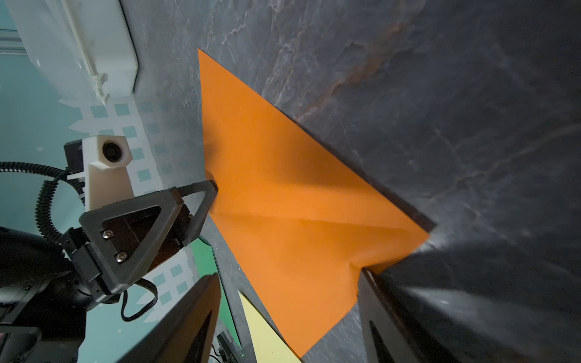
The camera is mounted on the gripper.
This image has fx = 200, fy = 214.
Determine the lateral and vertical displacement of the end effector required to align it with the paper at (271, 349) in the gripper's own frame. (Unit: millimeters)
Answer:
18 mm to the left, then 186 mm down
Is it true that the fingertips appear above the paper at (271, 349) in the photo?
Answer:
Yes
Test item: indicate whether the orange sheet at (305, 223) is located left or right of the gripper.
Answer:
Right
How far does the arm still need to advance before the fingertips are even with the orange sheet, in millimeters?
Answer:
Approximately 34 mm
